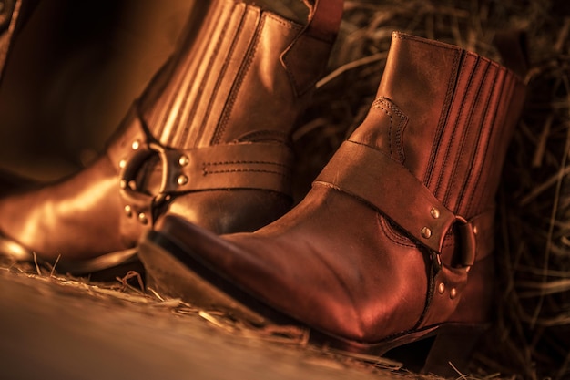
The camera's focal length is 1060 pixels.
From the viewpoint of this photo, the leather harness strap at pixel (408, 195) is 73.9 centimeters away.
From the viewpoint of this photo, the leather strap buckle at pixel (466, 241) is 77.8 centimeters away.
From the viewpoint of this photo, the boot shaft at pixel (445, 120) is 76.1 centimeters away.
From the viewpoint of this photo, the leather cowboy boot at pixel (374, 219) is 73.2 centimeters away.
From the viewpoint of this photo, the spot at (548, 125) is 96.5 centimeters away.
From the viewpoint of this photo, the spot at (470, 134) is 77.5 centimeters away.
